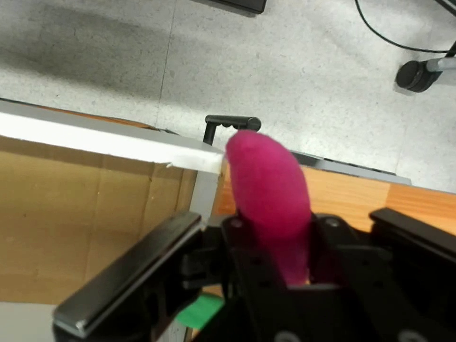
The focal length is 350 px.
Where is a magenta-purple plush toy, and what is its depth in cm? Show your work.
Location: (268, 185)
Edge pixels: (239, 214), (309, 199)
Size in the image = √((309 − 239)² + (214 − 199)²) = 72 px
Physical size ≈ 2.9 cm
Depth = focal length × physical size / size in the image = 350 × 2.9 / 72 = 14.1 cm
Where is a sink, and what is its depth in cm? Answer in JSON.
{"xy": [42, 131], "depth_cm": 19.5}
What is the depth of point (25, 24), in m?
0.707
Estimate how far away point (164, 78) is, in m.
0.775
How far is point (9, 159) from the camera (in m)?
0.259
